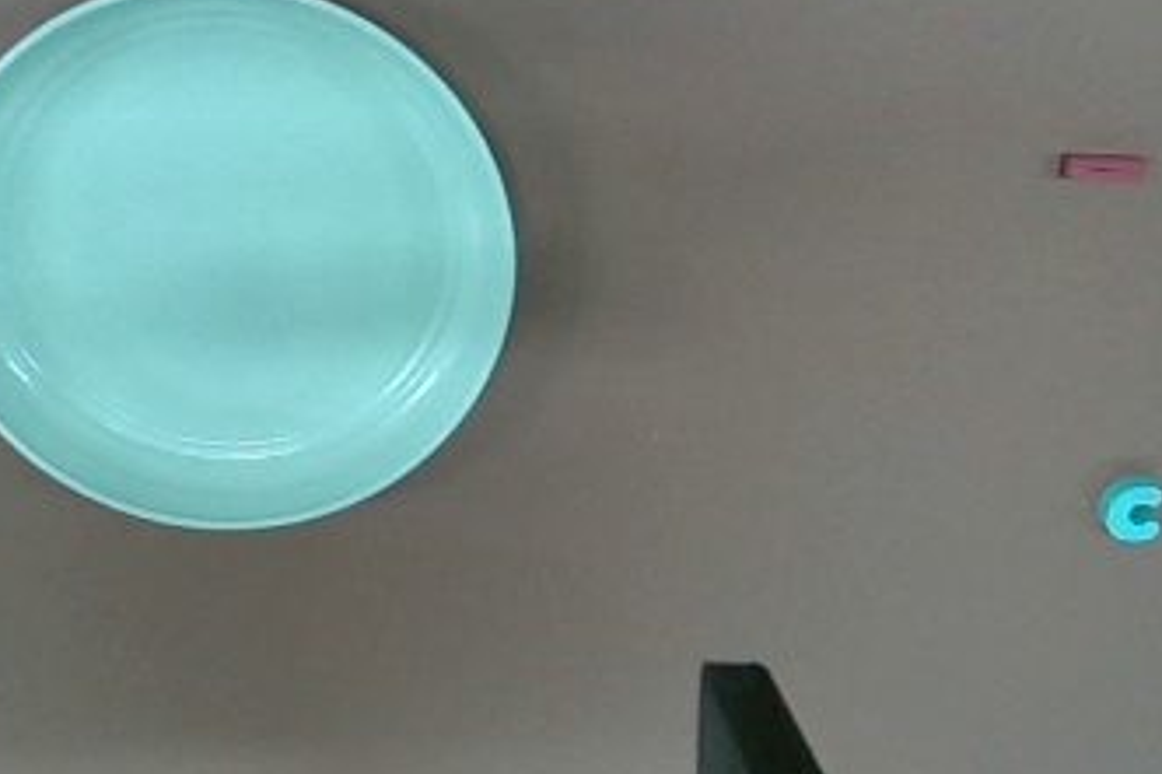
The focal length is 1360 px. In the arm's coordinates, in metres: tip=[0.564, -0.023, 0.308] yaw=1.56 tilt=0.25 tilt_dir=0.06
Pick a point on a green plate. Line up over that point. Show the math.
Green plate: pixel (222, 229)
Going straight down, the gripper lands at: (364, 72)
Offset right in the picture ~ -0.051 m
Offset up in the picture ~ -0.056 m
Picture right, in the arm's axes = (cos(yaw), sin(yaw)) = (cos(1.56), sin(1.56)) = (0.011, 1.000)
Picture up, in the arm's axes = (-sin(yaw), cos(yaw)) = (-1.000, 0.011)
Move = offset right * picture right + offset up * picture up = -0.051 * (0.011, 1.000) + (-0.056) * (-1.000, 0.011) = (0.055, -0.052) m
Goal = tip + move = (0.564, -0.023) + (0.055, -0.052) = (0.619, -0.075) m
Distance to move = sqrt(0.055**2 + (-0.052)**2) = 0.076 m
Lined up before moving (within 0.02 m)? 0.076 >= 0.02, so no
